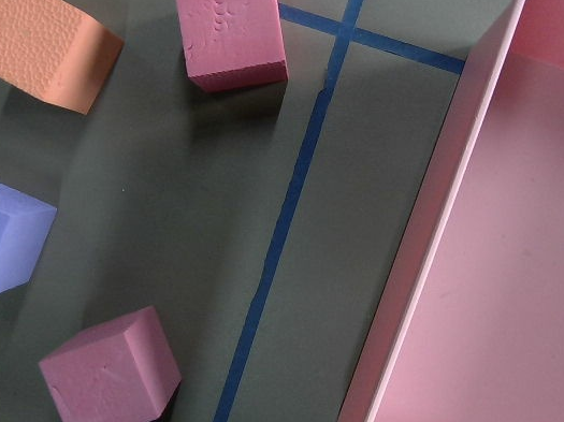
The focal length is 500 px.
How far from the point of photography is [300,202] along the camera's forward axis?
1.186ft

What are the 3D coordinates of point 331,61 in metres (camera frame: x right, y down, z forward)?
(0.035, -0.107, 0.353)

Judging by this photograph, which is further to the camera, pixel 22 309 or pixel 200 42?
pixel 22 309

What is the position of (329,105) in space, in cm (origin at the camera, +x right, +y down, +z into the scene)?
(3.4, -7.6, 35.5)

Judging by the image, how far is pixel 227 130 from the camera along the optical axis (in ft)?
1.183

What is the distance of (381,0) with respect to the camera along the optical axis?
348 millimetres

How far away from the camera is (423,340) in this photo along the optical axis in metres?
0.362

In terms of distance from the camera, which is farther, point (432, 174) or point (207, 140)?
point (207, 140)

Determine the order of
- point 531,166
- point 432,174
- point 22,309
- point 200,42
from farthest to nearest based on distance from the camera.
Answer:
1. point 22,309
2. point 531,166
3. point 432,174
4. point 200,42

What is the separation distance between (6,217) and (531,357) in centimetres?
37.0

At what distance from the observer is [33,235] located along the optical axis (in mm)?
353

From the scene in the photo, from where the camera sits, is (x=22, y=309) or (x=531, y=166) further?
(x=22, y=309)

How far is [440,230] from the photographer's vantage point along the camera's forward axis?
256 millimetres

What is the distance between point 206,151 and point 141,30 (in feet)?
0.326

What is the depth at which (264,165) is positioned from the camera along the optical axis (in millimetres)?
361

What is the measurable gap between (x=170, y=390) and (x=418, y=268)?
197mm

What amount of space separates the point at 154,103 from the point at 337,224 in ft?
0.526

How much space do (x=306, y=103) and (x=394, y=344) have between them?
180 millimetres

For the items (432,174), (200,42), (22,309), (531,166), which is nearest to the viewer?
(200,42)

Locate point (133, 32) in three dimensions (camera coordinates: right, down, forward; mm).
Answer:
(-107, -129, 359)

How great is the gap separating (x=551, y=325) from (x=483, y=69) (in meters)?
0.200

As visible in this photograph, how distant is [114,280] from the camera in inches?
14.72

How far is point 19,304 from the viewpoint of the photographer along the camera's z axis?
37.9 cm
